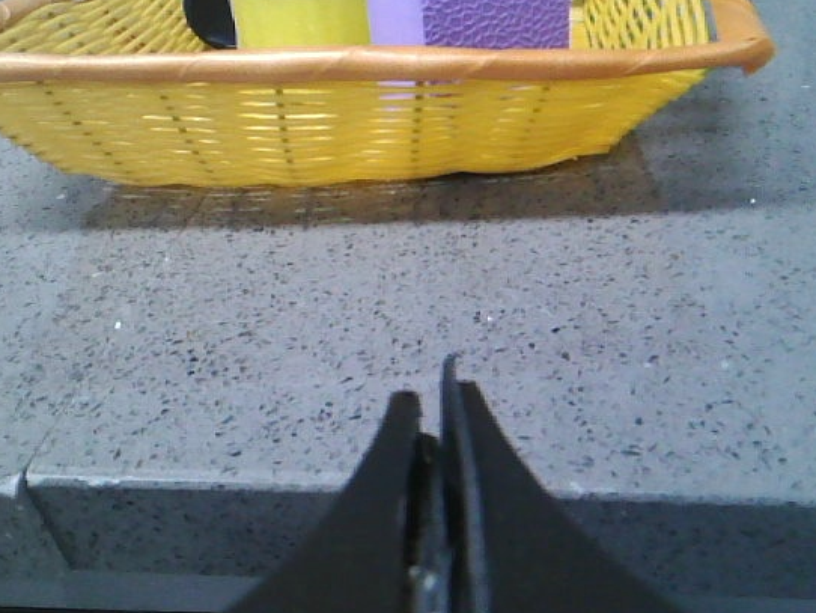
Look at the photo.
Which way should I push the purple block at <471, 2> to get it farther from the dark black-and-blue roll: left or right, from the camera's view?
right

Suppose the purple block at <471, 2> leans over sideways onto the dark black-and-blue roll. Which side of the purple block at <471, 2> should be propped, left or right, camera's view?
left

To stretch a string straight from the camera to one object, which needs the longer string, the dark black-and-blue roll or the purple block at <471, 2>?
the dark black-and-blue roll

